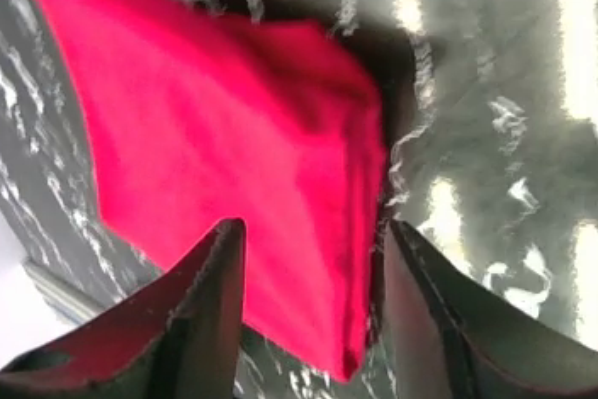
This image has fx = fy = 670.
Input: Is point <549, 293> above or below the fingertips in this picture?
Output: below
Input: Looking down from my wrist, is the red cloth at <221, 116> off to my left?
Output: yep
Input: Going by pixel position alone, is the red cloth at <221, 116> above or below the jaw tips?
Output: above
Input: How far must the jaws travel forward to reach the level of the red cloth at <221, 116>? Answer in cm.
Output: 10.9 centimetres
